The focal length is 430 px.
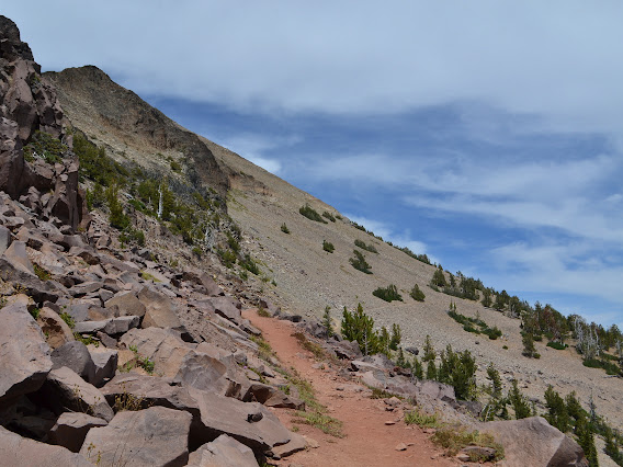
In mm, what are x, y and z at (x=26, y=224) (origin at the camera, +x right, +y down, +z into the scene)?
(-7299, -238, 10869)

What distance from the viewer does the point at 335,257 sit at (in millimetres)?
47247

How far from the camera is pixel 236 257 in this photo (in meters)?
30.0

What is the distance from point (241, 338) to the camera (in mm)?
13702

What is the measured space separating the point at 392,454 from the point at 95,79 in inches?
1889

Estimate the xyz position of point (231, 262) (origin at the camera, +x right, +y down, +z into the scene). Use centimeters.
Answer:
(-529, 193, 2859)

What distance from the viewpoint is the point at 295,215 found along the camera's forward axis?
57585 mm

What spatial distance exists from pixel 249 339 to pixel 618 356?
40.8m

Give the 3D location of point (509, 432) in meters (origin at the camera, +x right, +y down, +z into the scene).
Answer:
(3.54, 3.57, 7.91)

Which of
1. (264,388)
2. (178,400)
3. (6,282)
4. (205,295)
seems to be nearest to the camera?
(178,400)

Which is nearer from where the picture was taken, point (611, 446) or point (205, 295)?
point (205, 295)

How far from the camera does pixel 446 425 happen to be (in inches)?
357

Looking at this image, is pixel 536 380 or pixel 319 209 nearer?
pixel 536 380

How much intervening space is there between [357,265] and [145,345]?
41026mm

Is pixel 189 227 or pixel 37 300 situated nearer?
pixel 37 300

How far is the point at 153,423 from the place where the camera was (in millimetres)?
4760

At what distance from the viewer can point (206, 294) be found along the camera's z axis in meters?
18.8

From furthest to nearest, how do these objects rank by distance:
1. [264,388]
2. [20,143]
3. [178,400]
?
[20,143], [264,388], [178,400]

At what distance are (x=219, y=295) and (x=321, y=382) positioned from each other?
7969mm

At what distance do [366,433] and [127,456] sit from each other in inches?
241

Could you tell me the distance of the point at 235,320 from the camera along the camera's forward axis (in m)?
15.7

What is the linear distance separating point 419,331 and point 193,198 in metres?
20.7

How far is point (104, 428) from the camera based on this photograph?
451 centimetres
